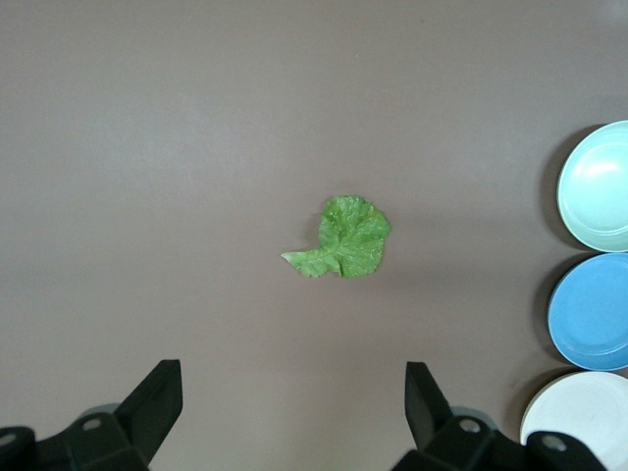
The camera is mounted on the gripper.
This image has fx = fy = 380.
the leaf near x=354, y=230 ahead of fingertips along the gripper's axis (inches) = 17
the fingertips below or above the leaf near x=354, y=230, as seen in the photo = below
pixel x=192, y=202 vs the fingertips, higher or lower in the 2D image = higher
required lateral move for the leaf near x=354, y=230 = right
